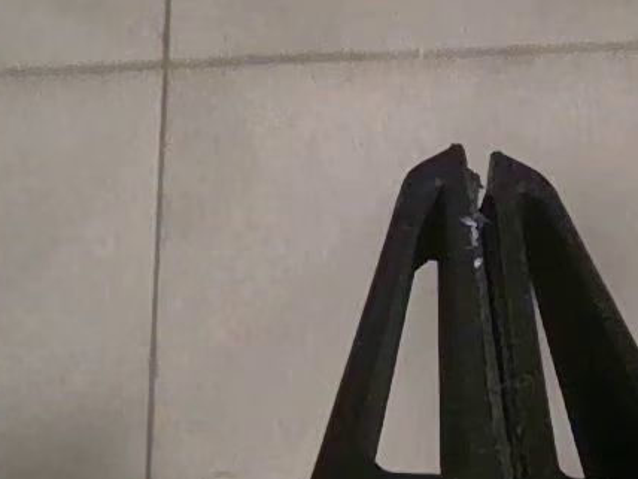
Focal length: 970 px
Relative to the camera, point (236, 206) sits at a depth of 72.4 centimeters.
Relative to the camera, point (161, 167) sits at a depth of 73.7 centimeters.
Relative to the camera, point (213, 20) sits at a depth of 76.5 centimeters.
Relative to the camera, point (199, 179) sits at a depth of 73.3 centimeters.
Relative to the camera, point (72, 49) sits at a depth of 76.9 centimeters.
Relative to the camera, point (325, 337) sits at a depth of 69.2 centimeters.
